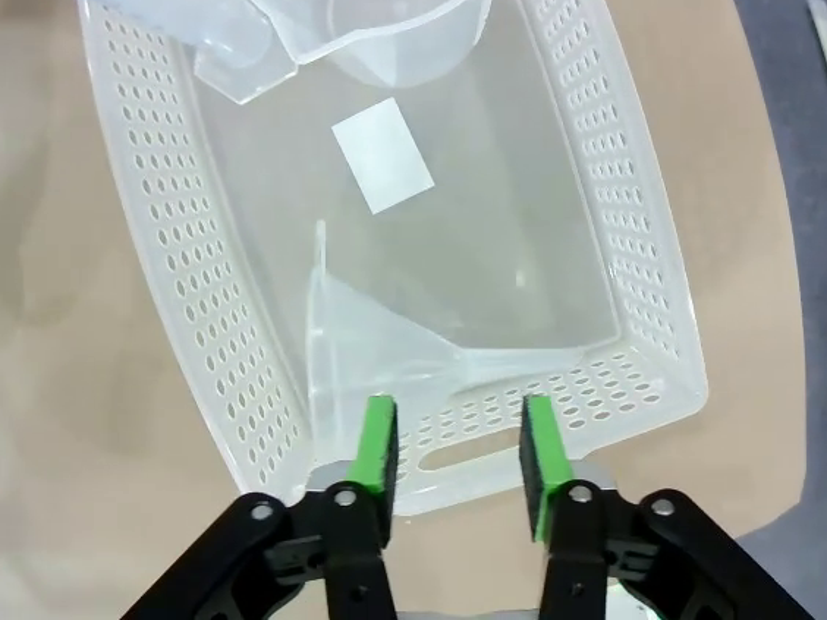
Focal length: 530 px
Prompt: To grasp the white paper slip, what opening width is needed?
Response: I'd estimate 4 centimeters.

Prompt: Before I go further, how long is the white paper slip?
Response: It's about 5 centimeters long.

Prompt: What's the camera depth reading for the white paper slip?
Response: Roughly 27 centimeters from the viewpoint.

